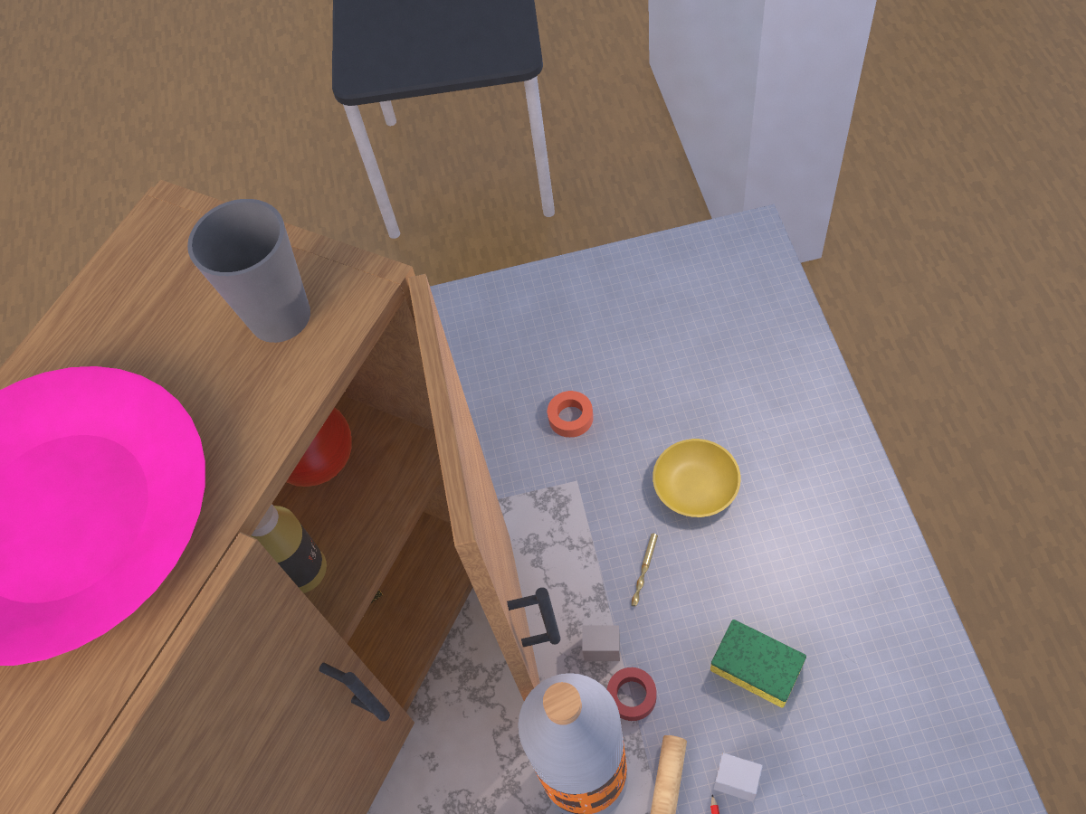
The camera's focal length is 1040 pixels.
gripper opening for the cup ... 6cm
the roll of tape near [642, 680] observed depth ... 112cm
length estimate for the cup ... 10cm
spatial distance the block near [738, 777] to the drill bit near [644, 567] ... 26cm
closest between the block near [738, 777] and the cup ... the cup
